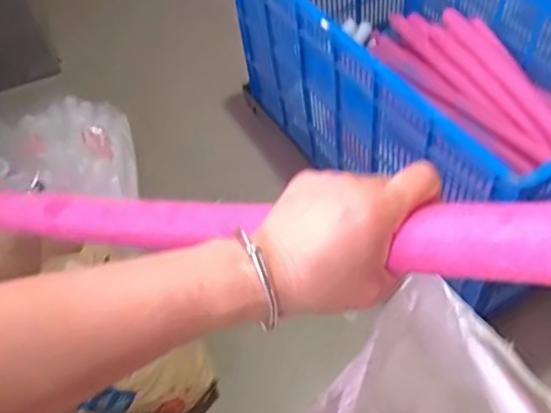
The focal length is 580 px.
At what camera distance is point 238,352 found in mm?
1352

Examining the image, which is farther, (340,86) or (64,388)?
(340,86)

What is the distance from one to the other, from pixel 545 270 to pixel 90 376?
0.793ft

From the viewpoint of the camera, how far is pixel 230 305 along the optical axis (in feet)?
1.05

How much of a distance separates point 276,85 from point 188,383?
2.486ft

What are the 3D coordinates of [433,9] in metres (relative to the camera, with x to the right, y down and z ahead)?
(0.455, -0.566, 1.678)

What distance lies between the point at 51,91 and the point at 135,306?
160.1 centimetres

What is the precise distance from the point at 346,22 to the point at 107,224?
1.28 metres

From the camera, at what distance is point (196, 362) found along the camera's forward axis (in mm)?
1149

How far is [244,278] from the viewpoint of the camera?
32.2cm

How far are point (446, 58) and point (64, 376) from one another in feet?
4.75

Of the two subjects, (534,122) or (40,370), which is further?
(534,122)

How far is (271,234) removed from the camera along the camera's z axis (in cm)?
34.1

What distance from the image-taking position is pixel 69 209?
539mm

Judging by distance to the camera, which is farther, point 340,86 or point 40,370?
point 340,86

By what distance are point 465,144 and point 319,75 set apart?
0.42 meters

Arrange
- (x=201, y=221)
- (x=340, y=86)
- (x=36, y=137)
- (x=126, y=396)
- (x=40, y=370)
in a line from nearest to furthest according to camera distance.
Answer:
(x=40, y=370) → (x=201, y=221) → (x=126, y=396) → (x=340, y=86) → (x=36, y=137)

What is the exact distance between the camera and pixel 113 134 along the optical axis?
1.50 m

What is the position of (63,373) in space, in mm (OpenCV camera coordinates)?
(-106, 84, 291)

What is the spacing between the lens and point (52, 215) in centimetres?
54.6

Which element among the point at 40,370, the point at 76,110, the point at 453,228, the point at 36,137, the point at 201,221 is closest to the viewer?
the point at 40,370

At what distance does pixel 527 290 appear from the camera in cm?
124.3

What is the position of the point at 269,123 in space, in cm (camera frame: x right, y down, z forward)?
(-1.6, -23.6, 165.6)
